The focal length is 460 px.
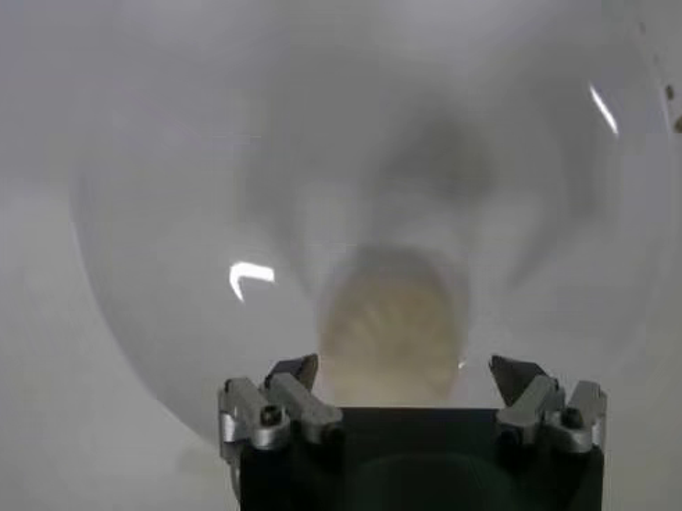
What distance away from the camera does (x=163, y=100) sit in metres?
0.240

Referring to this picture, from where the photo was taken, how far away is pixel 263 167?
0.835 ft

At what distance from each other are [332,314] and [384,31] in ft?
0.519

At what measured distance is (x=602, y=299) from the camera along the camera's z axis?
0.258 meters

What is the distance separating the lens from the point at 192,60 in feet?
0.778

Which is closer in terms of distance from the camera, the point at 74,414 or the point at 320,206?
the point at 320,206

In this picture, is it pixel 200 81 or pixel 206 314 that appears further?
pixel 206 314

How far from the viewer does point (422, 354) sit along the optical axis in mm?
267

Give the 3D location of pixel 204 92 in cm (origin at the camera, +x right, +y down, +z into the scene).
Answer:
(-7.0, -8.5, 24.3)

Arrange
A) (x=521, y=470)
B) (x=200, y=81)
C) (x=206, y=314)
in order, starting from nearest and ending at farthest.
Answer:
(x=521, y=470) < (x=200, y=81) < (x=206, y=314)

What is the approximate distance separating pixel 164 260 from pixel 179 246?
0.011 meters

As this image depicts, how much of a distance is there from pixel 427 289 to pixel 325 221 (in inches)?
2.79

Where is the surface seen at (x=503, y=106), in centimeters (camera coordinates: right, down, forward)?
(9.1, -8.3, 24.5)

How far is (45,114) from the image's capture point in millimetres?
257

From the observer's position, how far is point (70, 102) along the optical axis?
256mm

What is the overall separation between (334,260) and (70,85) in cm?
16.8

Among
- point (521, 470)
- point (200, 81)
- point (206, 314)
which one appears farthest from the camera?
point (206, 314)

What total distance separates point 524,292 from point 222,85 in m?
0.205

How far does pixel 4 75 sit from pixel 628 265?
1.178 feet

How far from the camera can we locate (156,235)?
0.255m

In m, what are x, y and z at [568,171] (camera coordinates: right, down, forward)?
(0.131, -0.048, 0.250)

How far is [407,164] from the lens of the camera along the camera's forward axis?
25.4 centimetres
